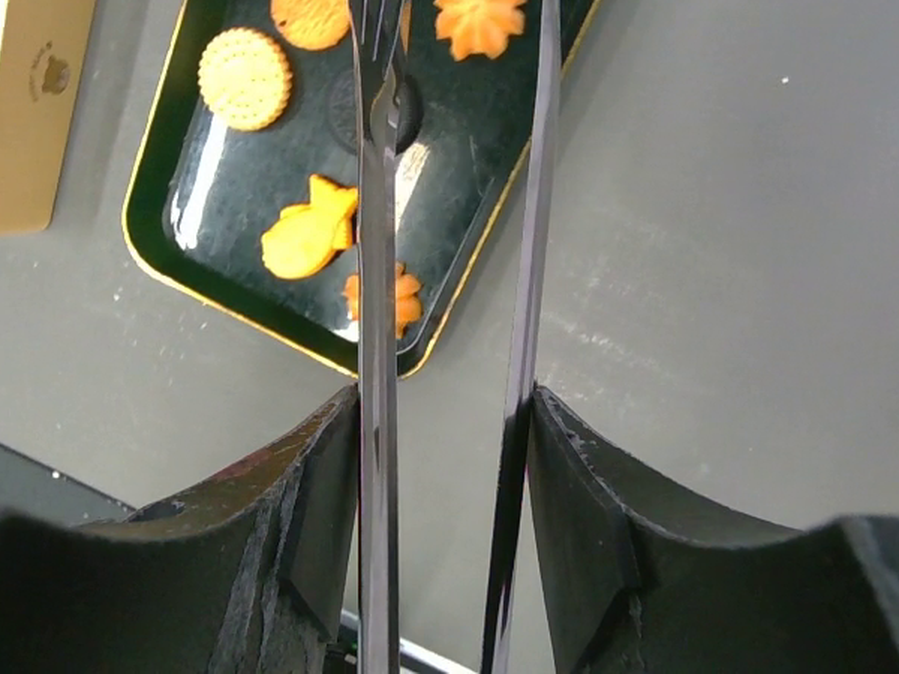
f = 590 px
Would the black tray at pixel 212,186 be left of centre in a horizontally flipped copy of this image?
Options: no | yes
no
Would pulling the black tray at pixel 212,186 to the left bring it closer to the centre of the photo?
Options: no | yes
no
